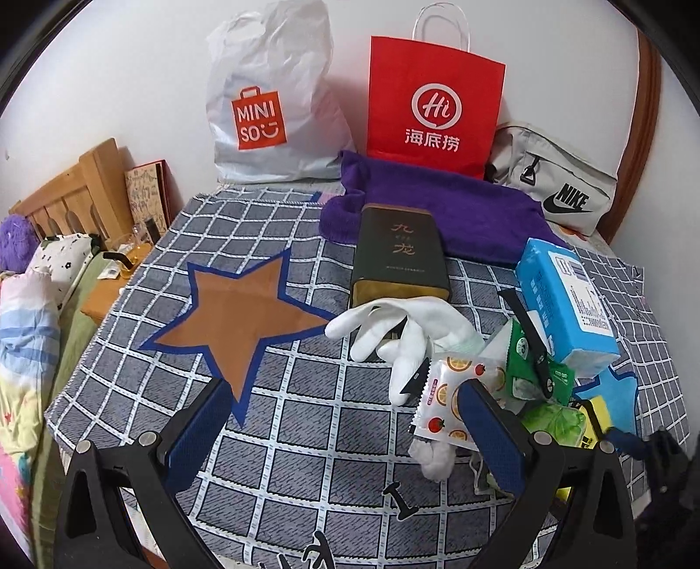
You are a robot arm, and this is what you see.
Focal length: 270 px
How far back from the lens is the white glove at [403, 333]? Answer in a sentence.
Relative to the camera, the white glove at [403, 333] sits at a depth of 0.195 m.
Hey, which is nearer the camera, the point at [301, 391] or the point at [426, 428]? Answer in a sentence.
Between the point at [301, 391] and the point at [426, 428], the one closer to the camera is the point at [426, 428].
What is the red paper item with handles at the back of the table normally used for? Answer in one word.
Carrying
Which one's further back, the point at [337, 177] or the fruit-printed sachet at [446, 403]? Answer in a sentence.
Between the point at [337, 177] and the fruit-printed sachet at [446, 403], the greater distance from the camera belongs to the point at [337, 177].
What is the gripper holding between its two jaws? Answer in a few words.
Nothing, the jaws are open
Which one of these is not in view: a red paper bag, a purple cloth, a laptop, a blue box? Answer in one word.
Laptop
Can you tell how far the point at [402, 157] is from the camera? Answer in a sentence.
The camera is separated from the point at [402, 157] by 0.425 m.
